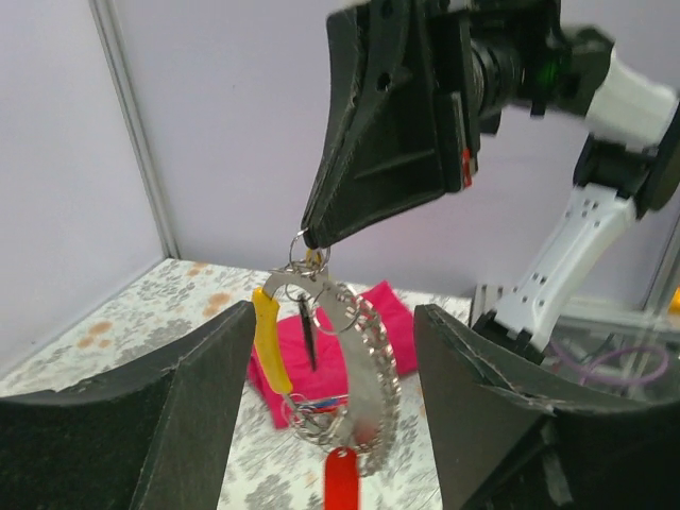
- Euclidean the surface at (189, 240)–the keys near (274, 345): 868 millimetres.
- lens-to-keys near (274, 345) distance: 214 millimetres.
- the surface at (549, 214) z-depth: 713 millimetres.
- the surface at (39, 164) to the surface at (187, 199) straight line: 292 millimetres.
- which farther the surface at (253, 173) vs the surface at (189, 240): The surface at (189, 240).
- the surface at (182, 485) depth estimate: 85 millimetres.
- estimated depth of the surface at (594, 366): 614 millimetres.
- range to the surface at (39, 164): 710 millimetres.
